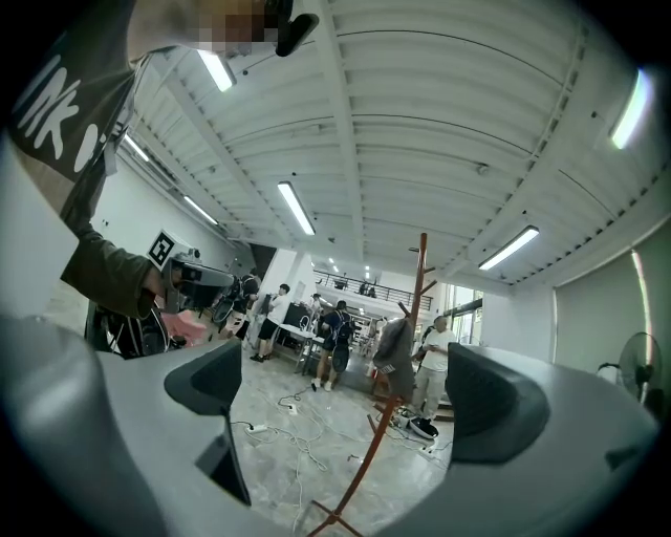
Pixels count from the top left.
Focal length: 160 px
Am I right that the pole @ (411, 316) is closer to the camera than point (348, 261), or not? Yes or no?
yes
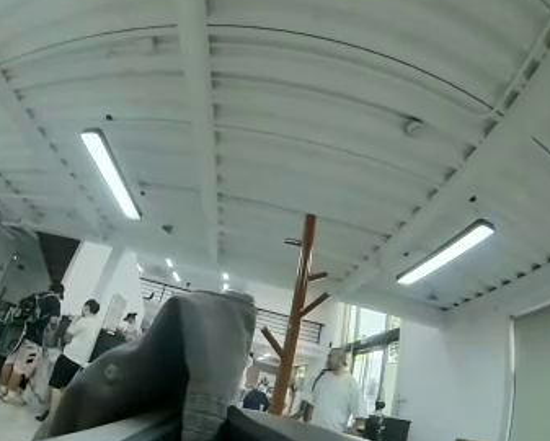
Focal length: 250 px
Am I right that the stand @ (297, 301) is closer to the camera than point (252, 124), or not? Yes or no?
yes
